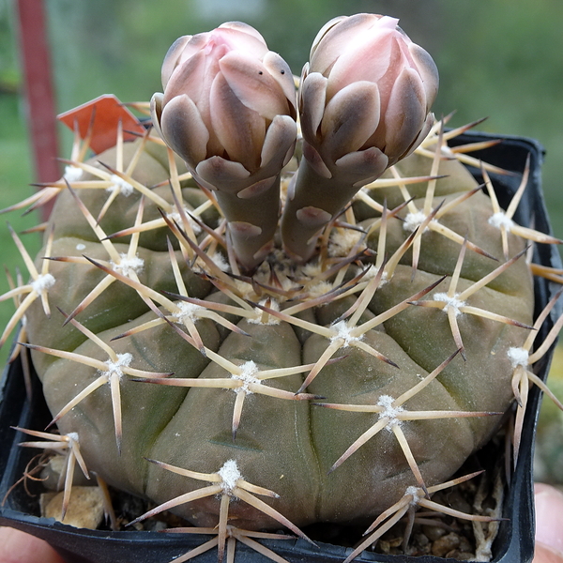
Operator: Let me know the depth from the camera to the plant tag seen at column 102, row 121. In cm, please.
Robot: 16.0cm
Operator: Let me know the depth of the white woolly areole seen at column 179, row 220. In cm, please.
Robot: 13.9cm
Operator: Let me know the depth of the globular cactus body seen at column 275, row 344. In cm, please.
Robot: 12.5cm
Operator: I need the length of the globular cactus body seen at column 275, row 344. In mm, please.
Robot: 68mm
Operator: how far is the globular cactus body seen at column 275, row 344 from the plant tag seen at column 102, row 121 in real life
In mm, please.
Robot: 61mm
